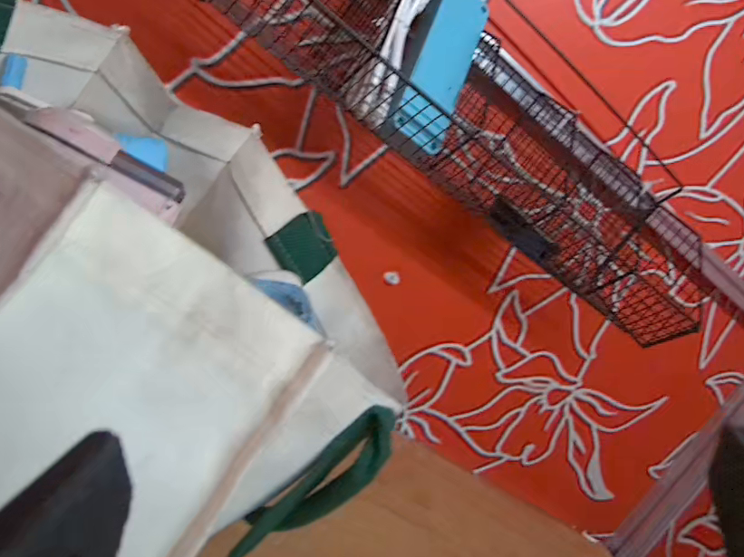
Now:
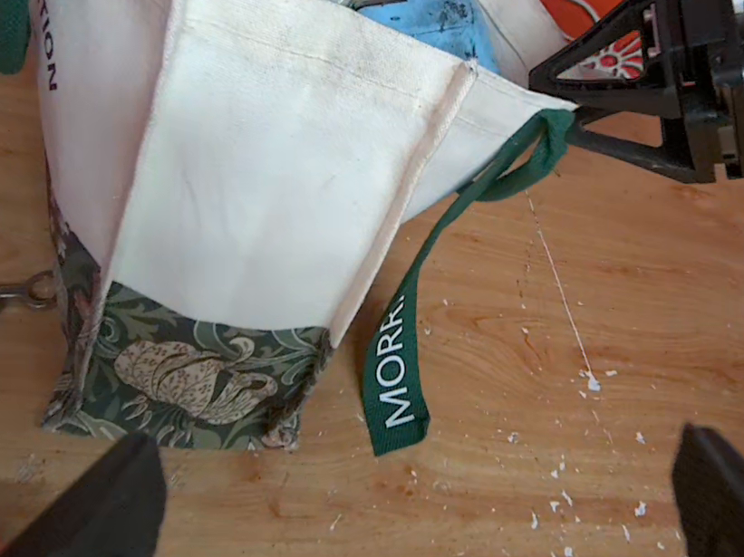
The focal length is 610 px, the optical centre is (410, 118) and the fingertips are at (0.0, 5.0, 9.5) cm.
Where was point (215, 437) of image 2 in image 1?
out of view
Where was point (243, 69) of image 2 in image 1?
[97, 304]
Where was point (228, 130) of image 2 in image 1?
[53, 373]
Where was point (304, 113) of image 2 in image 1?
[145, 368]
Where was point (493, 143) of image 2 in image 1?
[320, 440]
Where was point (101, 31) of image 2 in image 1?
out of view
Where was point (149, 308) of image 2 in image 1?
out of view
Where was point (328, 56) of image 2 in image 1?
[191, 309]
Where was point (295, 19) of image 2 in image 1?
[172, 262]
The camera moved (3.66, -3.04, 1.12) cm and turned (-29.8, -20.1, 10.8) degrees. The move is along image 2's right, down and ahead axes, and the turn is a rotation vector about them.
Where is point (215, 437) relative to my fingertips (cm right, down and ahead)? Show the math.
Match in image 1: out of view, so can't triangulate
Depth ≈ 31.2 cm
Right of the camera ≈ -10.0 cm
Down from the camera ≈ 15.4 cm
From the fingertips = (right, down, depth) − fingertips = (-10.0, 15.4, 31.2) − (0.0, 5.0, 9.5) = (-10.0, 10.4, 21.7) cm
Between the fingers? no
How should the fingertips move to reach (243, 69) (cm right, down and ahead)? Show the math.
Match in image 1: (97, 304)
Lens distortion: small
With the camera's turn undone = (97, 304) rotated by (29.8, 20.1, -10.8) degrees = (349, 5)
Shift in x = 349 − 243 = 106 px
Pixels from centre = 349 − 410 = -61 px
Depth = (focal length × move right − pixels from centre × move ahead) / shift = (610 × 3.66 − (-61) × 1.12) / 106 = (2232.6 − (-68.32)) / 106 = 2300.92 / 106 = 21.7 cm
Right of the camera = (x − centre x) × depth / focal length = (243 − 410) × 21.7 / 610 = -5.9 cm
Down from the camera = (y − centre y) × depth / focal length = (69 − 118) × 21.7 / 610 = -1.7 cm
From the fingertips = (right, down, depth) − fingertips = (-5.9, -1.7, 21.7) − (0.0, 5.0, 9.5) = (-5.9, -6.7, 12.2) cm
Between the fingers? no
